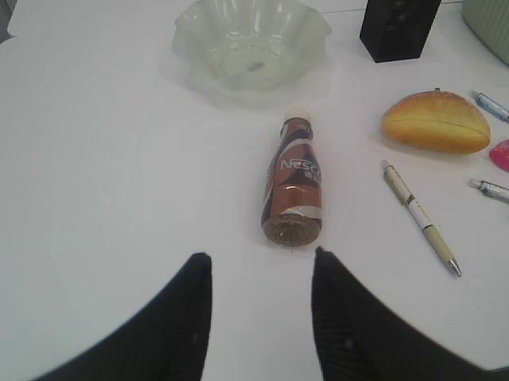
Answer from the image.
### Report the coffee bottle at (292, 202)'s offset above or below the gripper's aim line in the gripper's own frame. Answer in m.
Go 0.078 metres down.

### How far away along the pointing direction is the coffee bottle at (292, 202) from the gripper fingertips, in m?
0.225 metres along the approach axis.

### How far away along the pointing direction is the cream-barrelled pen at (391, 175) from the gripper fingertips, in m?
0.313 metres along the approach axis.

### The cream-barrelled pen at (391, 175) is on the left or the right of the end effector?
Hmm, right.

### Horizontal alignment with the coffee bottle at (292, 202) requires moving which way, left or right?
Right.

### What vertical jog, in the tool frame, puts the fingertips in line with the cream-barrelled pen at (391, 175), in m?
Move 0.083 metres down.

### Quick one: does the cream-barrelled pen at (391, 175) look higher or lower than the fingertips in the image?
The cream-barrelled pen at (391, 175) is higher in the image.

